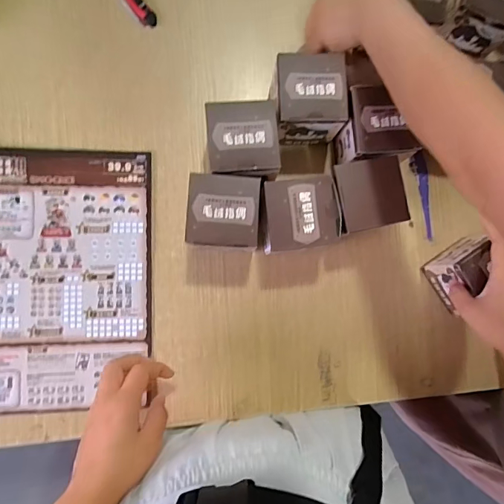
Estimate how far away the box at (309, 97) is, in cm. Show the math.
Edge pixels: (309, 54), (309, 142)
Actual span ≈ 9.9 cm
Apparent span = 142 - 54 = 88 px
Focal length ≈ 410 px
Distance from the camera = focal length · actual span / apparent span = 410 · 9.9 / 88 = 46.1 cm
